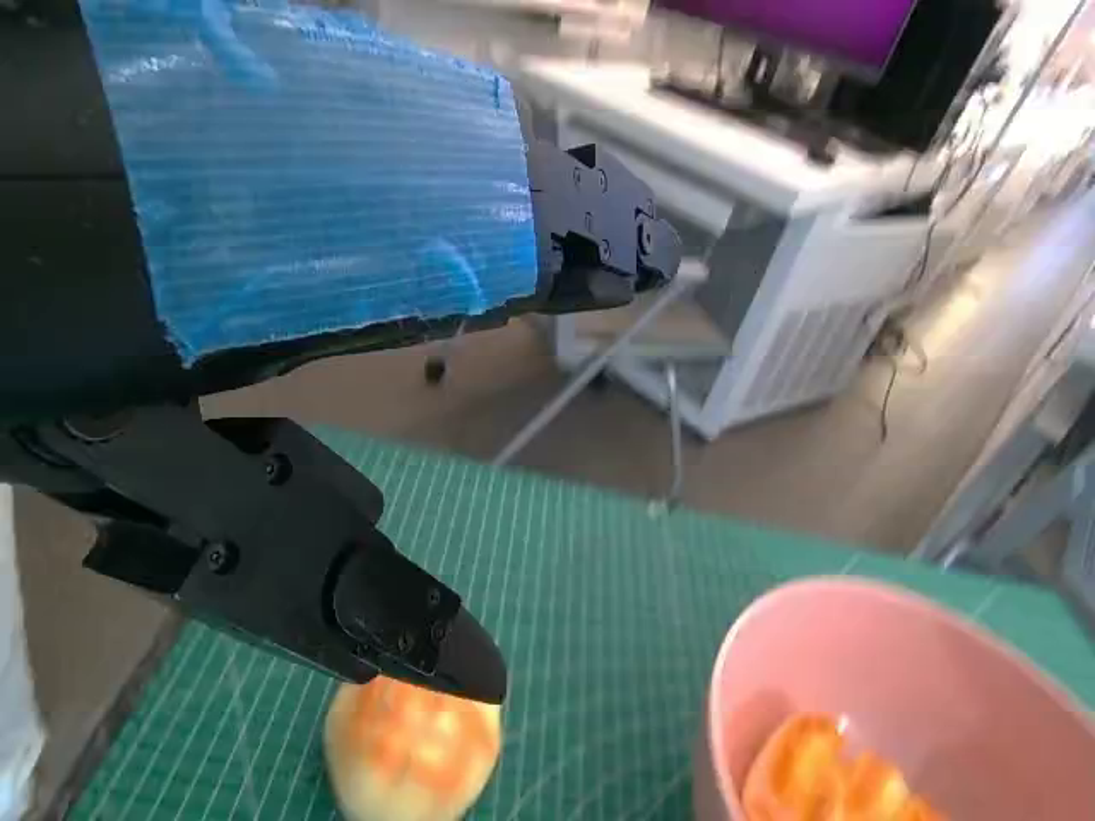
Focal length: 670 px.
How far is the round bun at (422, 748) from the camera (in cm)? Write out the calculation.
Actual size ≈ 7.2 cm
Edge pixels: (324, 748), (500, 748)
Size in pixels = 500 − 324 = 176 px
Distance = focal length × actual size / size in pixels = 670 × 7.2 / 176 = 27.4 cm
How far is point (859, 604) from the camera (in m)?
0.33
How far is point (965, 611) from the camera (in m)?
0.48
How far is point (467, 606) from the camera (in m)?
0.38
